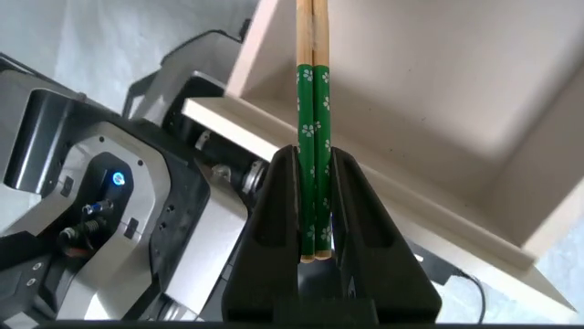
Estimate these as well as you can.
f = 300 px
Query: What's the range from the camera to the open drawer at column 439, row 110 in centimetres?
Result: The camera is separated from the open drawer at column 439, row 110 by 43.0 centimetres.
Query: How far does the camera sit from the spot at pixel column 486, row 86 in centimetres?
Result: The camera's distance to the spot at pixel column 486, row 86 comes out to 41.3 centimetres.
Query: Say how far the spot at pixel column 477, row 100 is from the spot at pixel column 505, row 222. Report lengths in centimetres.
Result: The estimated distance from the spot at pixel column 505, row 222 to the spot at pixel column 477, row 100 is 17.9 centimetres.
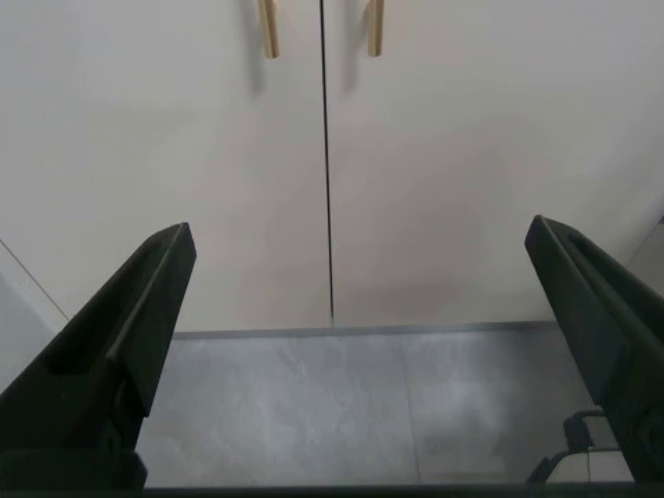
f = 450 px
Query: What's the range from the camera to the cupboard doors at column 443, row 165 in centimetres?
Result: The camera is separated from the cupboard doors at column 443, row 165 by 45.7 centimetres.
Query: How far does the camera sit from the spot at pixel column 197, row 378 in centimetres?
Result: The camera's distance to the spot at pixel column 197, row 378 comes out to 71.5 centimetres.
Query: Say how far the spot at pixel column 197, row 378 is from the cupboard doors at column 443, row 165. Report lengths in centimetres.
Result: The estimated distance from the cupboard doors at column 443, row 165 to the spot at pixel column 197, row 378 is 51.1 centimetres.
